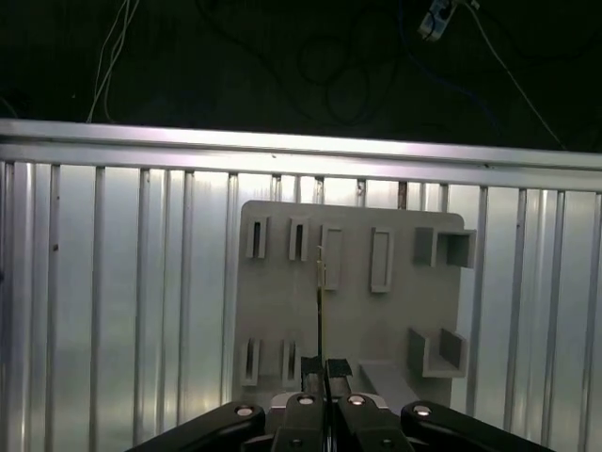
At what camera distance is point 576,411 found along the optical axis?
1.207 feet

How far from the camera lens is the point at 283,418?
0.101 metres

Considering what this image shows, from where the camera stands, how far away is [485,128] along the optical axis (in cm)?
121.2

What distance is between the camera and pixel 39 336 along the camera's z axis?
0.335 metres

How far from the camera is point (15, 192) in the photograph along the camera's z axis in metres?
0.330

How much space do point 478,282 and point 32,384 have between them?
42.7 cm

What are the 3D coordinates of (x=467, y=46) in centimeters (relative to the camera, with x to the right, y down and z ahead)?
(54.7, -60.0, 119.7)

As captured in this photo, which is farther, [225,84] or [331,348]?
[225,84]

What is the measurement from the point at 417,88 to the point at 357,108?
20.4 centimetres

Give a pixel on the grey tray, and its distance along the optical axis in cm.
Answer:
(283,301), 34.1 cm

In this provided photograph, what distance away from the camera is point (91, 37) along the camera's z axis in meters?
1.128

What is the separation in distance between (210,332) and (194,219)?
4.15 inches

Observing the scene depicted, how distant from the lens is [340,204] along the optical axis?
347 millimetres

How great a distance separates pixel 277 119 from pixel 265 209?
2.924ft

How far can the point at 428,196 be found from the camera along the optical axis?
35.3 centimetres

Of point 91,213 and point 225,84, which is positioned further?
point 225,84

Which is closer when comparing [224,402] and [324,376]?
[324,376]

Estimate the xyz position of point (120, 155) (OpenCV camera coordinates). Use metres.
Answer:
(-0.161, -0.068, 0.335)
